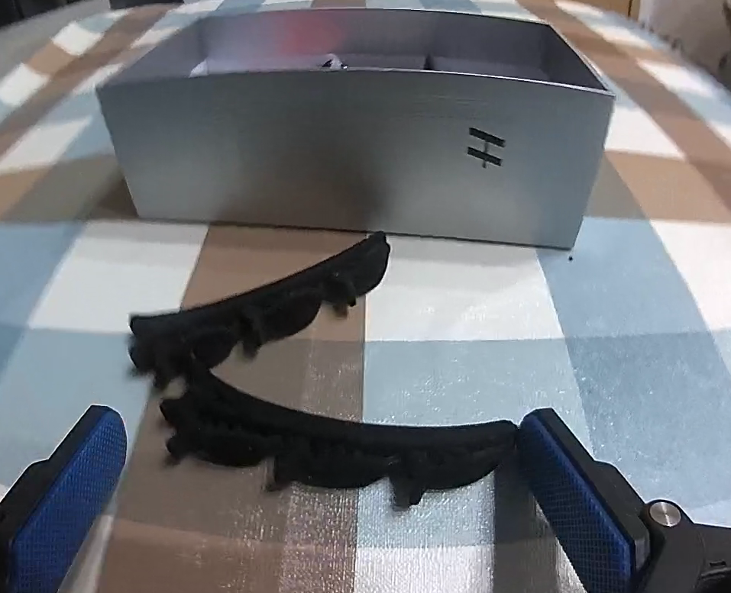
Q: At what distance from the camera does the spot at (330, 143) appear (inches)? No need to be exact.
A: The camera is 6 inches from the spot at (330, 143).
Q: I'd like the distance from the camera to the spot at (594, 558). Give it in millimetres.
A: 70 millimetres from the camera.
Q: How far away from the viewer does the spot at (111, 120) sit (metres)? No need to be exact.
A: Depth: 0.15 metres.
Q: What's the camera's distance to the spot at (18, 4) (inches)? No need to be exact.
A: Roughly 47 inches.
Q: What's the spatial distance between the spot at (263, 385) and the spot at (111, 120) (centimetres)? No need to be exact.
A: roughly 12 centimetres
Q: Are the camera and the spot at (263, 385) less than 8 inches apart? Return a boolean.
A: True
